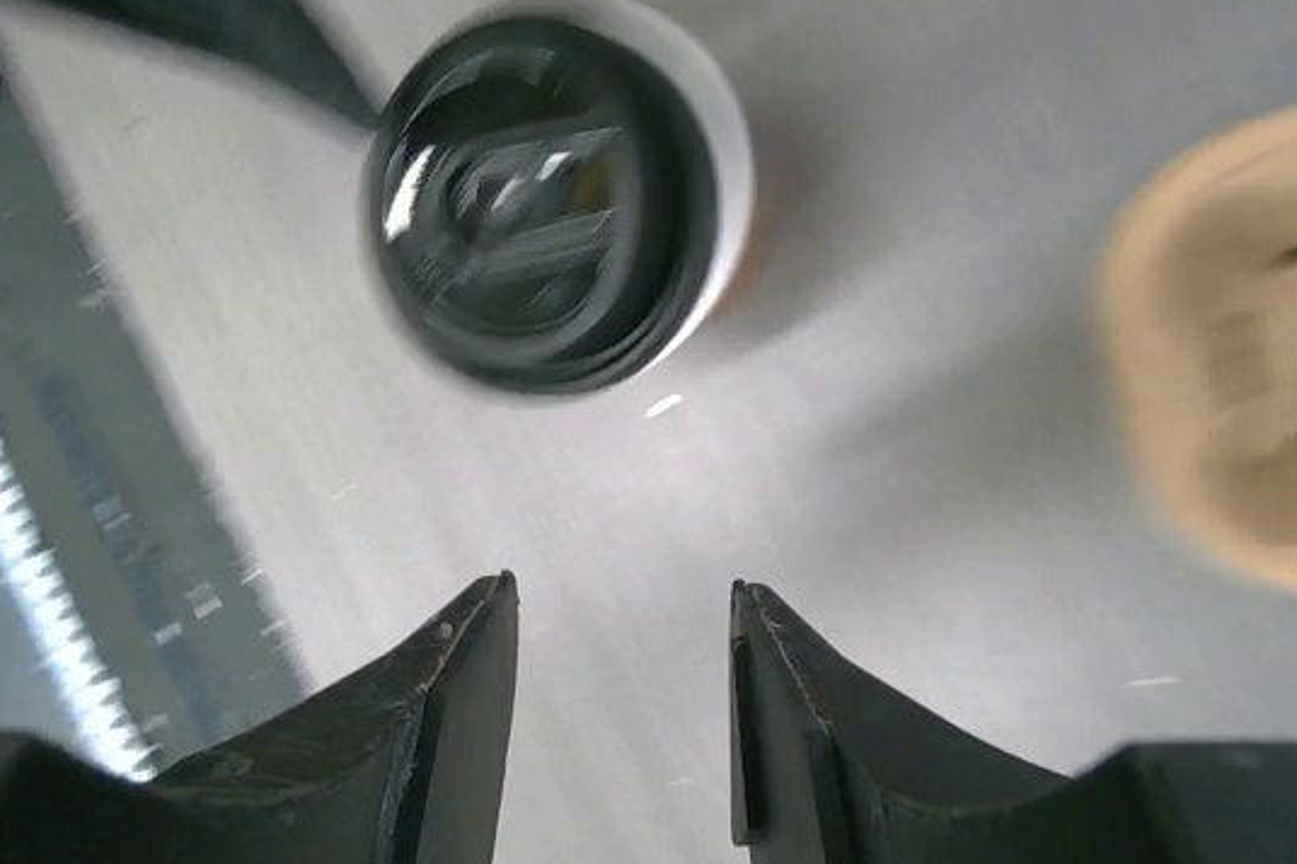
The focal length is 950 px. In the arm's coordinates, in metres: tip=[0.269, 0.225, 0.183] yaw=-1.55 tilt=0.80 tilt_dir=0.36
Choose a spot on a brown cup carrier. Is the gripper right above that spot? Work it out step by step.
Brown cup carrier: at (1252, 279)
Spot straight below the gripper: (796, 485)
Gap right in the image: about 0.117 m
Gap up in the image: about 0.062 m
Image right, in the arm's axes = (cos(yaw), sin(yaw)) = (cos(-1.55), sin(-1.55)) = (0.021, -1.000)
Image up, in the arm's axes = (-sin(yaw), cos(yaw)) = (1.000, 0.021)
Move = gap right * image right + gap up * image up = 0.117 * (0.021, -1.000) + 0.062 * (1.000, 0.021) = (0.064, -0.116) m
Target = tip + move = (0.269, 0.225) + (0.064, -0.116) = (0.333, 0.109) m
Length of the move = sqrt(0.064^2 + (-0.116)^2) = 0.132 m
Lined up (within 0.02 m)? 0.132 >= 0.02, so no
